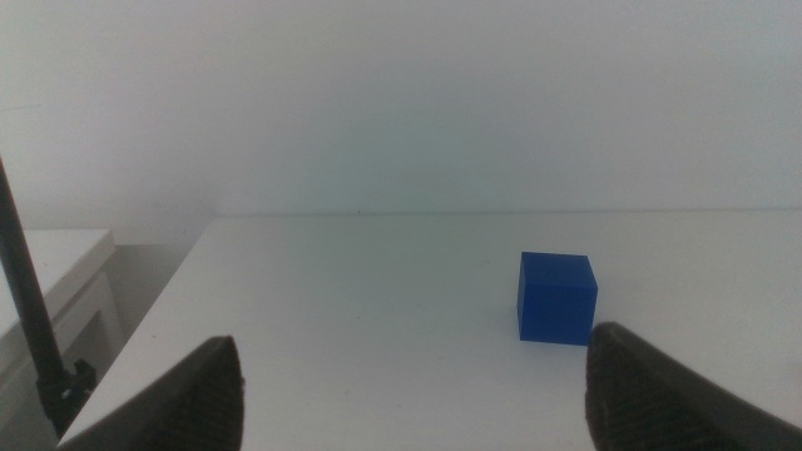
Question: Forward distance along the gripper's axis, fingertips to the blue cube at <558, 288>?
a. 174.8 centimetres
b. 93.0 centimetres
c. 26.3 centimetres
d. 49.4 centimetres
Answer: c

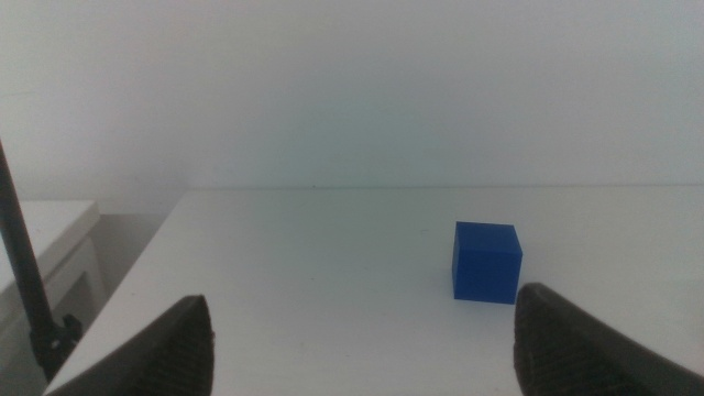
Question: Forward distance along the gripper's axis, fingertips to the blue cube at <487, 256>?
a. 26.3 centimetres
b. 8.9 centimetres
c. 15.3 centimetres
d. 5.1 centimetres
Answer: a

